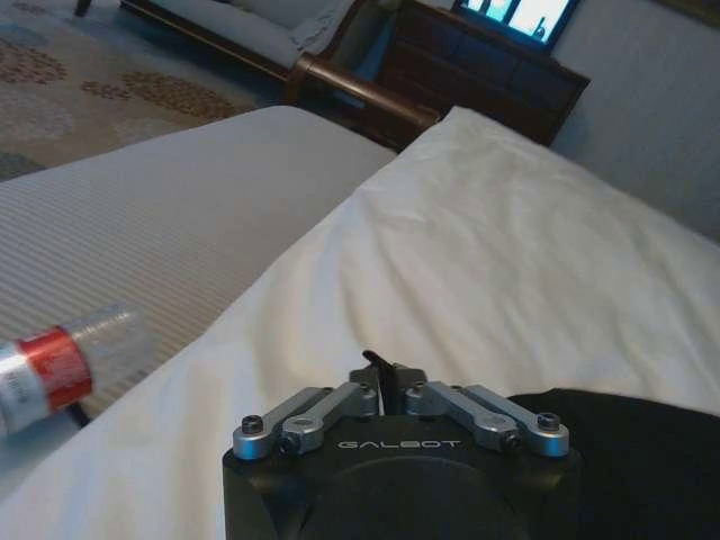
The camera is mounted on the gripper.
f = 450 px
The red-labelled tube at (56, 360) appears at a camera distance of 324 mm.
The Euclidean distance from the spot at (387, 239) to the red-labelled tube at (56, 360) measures 295 mm.
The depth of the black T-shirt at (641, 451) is 307 mm.
